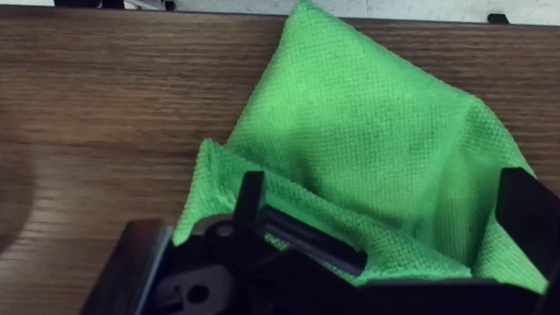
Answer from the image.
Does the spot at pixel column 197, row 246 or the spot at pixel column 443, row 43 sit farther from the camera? The spot at pixel column 443, row 43.
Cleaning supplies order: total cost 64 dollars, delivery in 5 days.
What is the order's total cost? 64 dollars
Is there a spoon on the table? No, none is visible
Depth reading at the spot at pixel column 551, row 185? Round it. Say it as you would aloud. Nineteen centimetres.
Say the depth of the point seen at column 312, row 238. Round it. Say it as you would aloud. Sixteen centimetres.
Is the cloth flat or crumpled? Loosely folded and crumpled
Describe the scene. A bright green textured cloth lies on a dark brown wood-grain surface. Black gripper parts fill the bottom and right edge of the view, in front of the cloth. A strip of pale floor shows along the top.
